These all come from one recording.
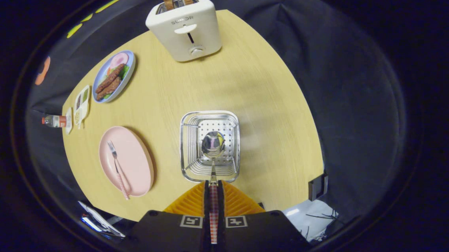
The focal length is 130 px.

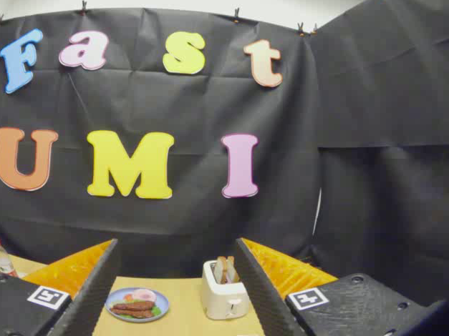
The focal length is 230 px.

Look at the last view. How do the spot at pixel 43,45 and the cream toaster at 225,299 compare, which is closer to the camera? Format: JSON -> {"estimate": "cream toaster at 225,299"}
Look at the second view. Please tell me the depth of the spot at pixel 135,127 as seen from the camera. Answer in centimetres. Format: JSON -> {"estimate_cm": 83.7}
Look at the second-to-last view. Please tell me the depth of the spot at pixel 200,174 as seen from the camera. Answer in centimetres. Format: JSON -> {"estimate_cm": 24.5}
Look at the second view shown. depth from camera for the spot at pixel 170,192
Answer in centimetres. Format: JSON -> {"estimate_cm": 90.0}
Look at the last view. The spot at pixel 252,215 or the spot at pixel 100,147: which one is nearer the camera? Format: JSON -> {"estimate": "spot at pixel 100,147"}
